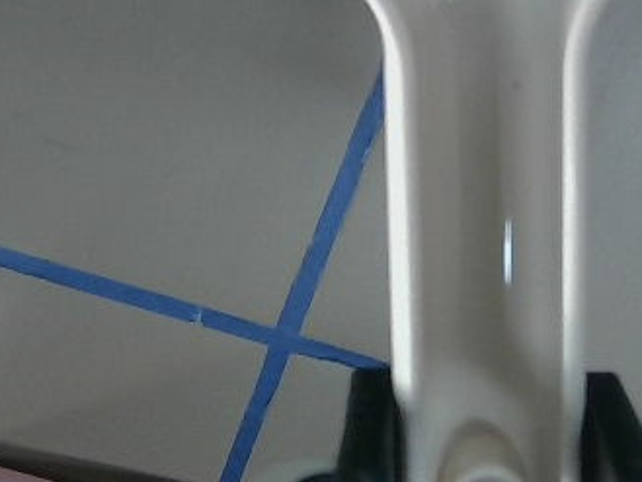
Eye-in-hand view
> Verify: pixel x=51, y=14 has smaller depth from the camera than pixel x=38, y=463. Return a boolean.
True
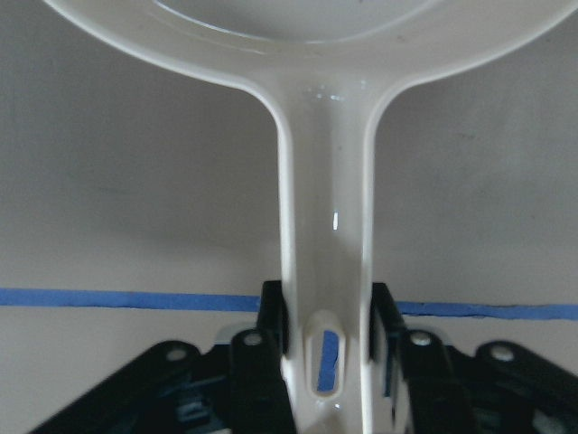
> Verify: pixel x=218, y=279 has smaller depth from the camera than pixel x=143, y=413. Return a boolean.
False
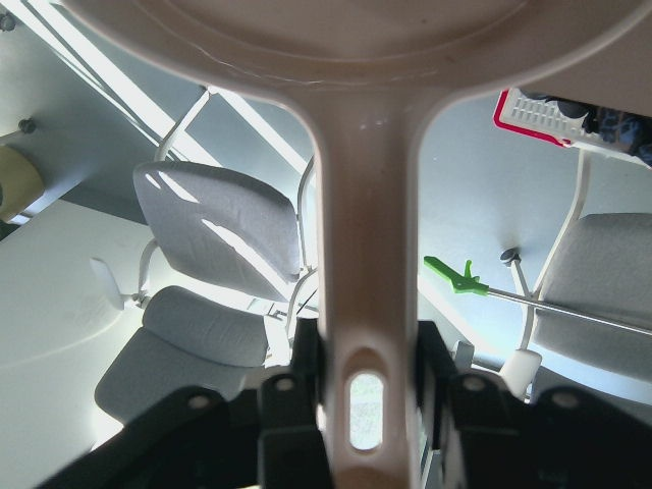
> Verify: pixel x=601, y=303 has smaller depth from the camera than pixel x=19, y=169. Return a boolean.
True
